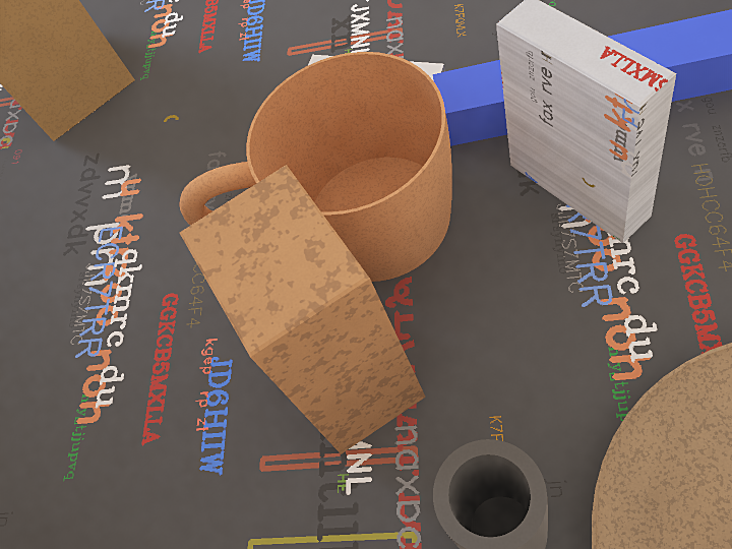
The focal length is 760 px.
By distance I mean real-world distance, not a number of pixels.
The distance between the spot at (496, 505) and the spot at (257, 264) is 5 inches.
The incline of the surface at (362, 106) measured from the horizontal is 84 degrees.
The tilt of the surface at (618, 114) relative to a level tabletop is 90 degrees.
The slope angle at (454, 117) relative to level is 89 degrees.
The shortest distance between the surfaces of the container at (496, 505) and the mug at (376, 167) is 3 inches.
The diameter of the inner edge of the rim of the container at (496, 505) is 1 inch.
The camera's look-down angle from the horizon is 58 degrees.
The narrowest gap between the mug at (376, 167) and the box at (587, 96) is 1 inch.
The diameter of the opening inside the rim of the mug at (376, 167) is 3 inches.
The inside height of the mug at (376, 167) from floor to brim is 2 inches.
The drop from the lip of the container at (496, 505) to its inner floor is 2 inches.
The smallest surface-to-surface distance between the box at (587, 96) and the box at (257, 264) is 3 inches.
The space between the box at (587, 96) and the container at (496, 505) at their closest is 4 inches.
